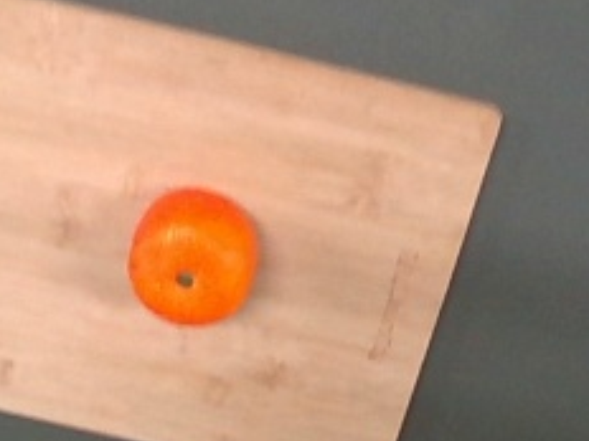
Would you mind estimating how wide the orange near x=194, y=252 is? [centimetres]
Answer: 6.1 cm
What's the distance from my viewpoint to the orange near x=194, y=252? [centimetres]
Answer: 48.7 cm
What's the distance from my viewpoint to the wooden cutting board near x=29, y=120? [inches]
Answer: 20.7 in
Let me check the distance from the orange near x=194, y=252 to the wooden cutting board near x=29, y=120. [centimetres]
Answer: 12.1 cm
